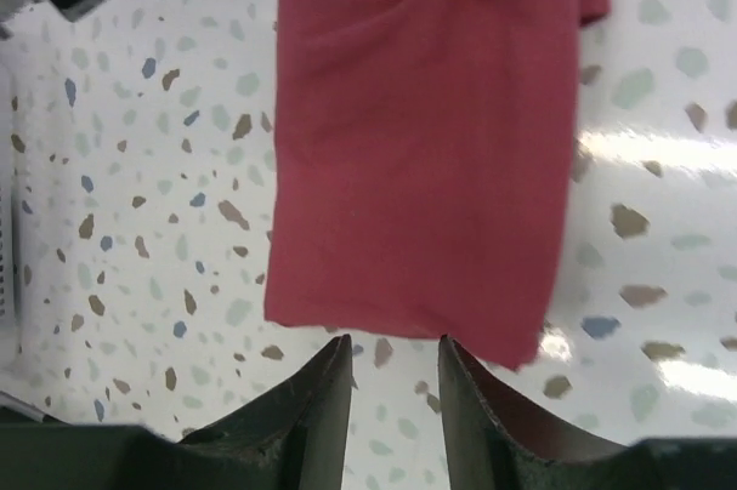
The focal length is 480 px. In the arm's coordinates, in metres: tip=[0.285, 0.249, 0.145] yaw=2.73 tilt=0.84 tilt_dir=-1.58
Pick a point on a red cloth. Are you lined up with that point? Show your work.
Red cloth: pixel (425, 110)
Going straight down, the gripper lands at: (478, 303)
Offset right in the image ≈ -0.031 m
Offset up in the image ≈ 0.099 m
Image right, in the arm's axes = (cos(yaw), sin(yaw)) = (cos(2.73), sin(2.73)) = (-0.916, 0.400)
Image up, in the arm's axes = (-sin(yaw), cos(yaw)) = (-0.400, -0.916)
Move = offset right * image right + offset up * image up = -0.031 * (-0.916, 0.400) + 0.099 * (-0.400, -0.916) = (-0.011, -0.103) m
Target = tip + move = (0.285, 0.249) + (-0.011, -0.103) = (0.274, 0.146) m
Distance to move = sqrt((-0.011)^2 + (-0.103)^2) = 0.104 m
Lined up (within 0.02 m)? 0.104 >= 0.02, so no
